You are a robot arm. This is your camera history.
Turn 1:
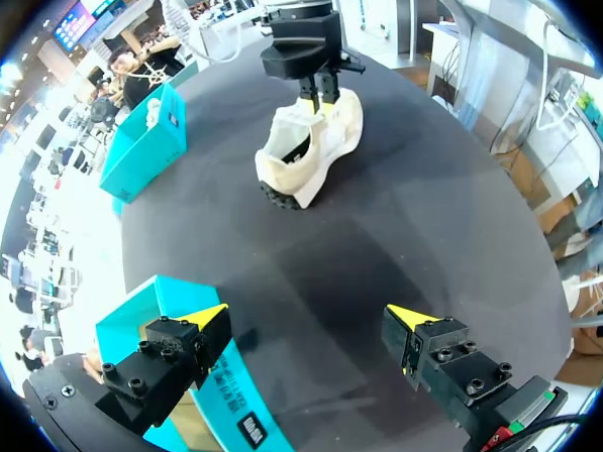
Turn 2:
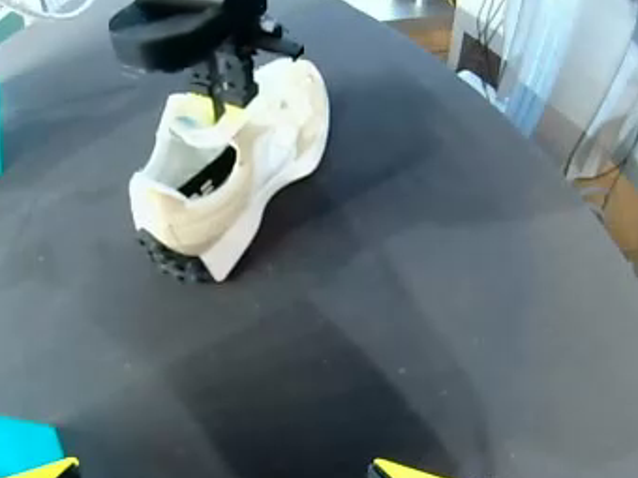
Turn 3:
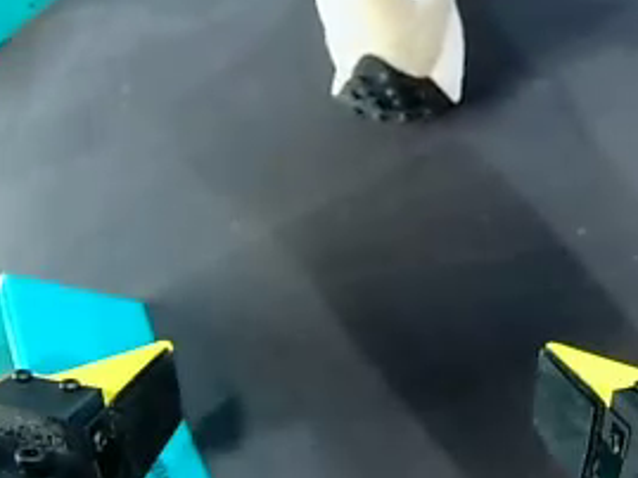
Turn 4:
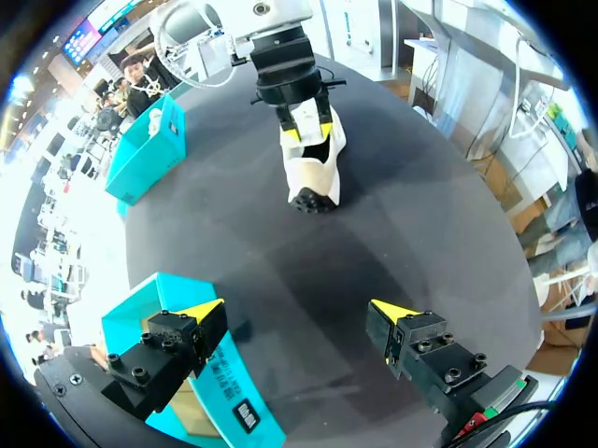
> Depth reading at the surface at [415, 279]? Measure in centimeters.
approximately 28.4 cm
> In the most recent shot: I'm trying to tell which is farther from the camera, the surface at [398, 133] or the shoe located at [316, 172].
the surface at [398, 133]
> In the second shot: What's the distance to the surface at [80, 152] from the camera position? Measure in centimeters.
approximately 46.3 cm
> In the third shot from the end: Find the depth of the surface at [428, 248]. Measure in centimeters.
approximately 38.0 cm
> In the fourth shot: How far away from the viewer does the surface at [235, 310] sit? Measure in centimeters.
approximately 33.4 cm
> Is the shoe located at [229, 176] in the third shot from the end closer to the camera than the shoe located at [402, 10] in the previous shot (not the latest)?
no
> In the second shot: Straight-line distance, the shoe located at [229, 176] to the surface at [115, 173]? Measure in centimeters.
approximately 20.5 cm
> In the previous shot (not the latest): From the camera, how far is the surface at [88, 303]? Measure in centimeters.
approximately 32.5 cm
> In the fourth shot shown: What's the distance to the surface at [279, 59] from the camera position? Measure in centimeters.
approximately 16.0 cm
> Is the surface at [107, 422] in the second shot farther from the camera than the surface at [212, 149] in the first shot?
no
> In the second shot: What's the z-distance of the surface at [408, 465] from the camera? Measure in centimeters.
approximately 28.2 cm
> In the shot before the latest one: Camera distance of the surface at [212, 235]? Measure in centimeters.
approximately 38.0 cm
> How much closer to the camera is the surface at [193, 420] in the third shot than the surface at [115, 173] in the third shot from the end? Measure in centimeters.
8.2 cm
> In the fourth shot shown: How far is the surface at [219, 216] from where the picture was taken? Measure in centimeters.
approximately 41.1 cm
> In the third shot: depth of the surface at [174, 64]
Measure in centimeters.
approximately 42.6 cm
